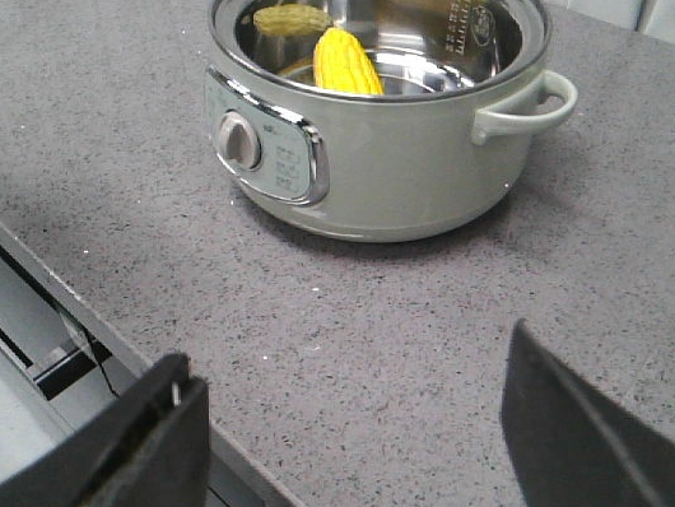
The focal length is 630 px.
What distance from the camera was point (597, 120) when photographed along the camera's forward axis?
1.904ft

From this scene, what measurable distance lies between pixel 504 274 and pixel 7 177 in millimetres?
401

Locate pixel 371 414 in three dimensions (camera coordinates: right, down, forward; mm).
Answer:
(20, 93, 368)

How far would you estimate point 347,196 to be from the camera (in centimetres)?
40.1

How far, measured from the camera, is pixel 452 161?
392mm

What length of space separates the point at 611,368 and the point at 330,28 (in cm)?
33.5

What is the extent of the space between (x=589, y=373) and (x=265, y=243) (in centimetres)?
23.4

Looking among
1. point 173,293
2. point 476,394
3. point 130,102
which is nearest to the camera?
point 476,394

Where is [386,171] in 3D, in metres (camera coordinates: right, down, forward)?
(0.031, -0.051, 0.388)

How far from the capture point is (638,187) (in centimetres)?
51.3

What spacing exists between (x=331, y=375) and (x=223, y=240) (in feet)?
0.463

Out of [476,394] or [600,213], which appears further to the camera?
[600,213]

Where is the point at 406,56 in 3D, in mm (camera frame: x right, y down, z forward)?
(60, -171, 537)

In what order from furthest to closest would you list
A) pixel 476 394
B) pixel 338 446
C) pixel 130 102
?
pixel 130 102
pixel 476 394
pixel 338 446

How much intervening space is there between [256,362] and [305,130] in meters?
0.145

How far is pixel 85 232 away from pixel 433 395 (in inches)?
11.00

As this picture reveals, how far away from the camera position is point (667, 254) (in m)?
0.461

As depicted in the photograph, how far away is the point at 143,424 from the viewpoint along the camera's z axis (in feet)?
0.292

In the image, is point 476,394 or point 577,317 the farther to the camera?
point 577,317

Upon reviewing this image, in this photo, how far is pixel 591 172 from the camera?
52.6cm

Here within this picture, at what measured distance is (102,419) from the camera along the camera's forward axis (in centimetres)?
9.0

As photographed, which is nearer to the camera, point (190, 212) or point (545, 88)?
point (545, 88)

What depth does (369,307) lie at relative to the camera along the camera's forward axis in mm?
423
